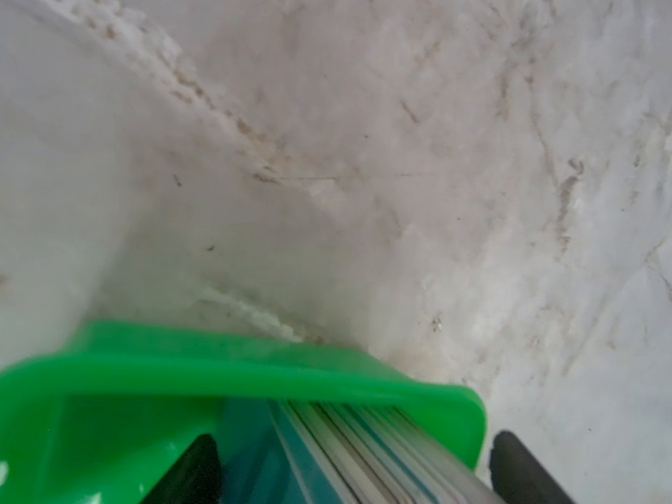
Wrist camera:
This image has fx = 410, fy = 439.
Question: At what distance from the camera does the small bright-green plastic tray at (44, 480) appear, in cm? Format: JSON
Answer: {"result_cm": 8.9}

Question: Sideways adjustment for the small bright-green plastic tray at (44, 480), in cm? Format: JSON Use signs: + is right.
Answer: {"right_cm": -6.7}

